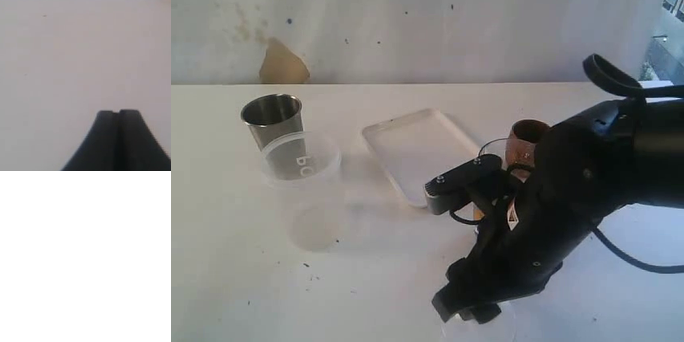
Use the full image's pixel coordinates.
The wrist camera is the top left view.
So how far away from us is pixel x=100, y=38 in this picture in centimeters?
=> 58.1
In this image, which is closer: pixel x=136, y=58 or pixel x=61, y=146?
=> pixel x=61, y=146
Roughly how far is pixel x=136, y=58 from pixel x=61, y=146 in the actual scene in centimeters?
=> 19.0
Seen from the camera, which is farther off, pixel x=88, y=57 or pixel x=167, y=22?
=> pixel x=167, y=22
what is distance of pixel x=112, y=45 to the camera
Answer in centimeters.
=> 56.0
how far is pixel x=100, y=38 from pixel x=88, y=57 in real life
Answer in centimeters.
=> 6.0
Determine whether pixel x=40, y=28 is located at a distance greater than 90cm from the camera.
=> no
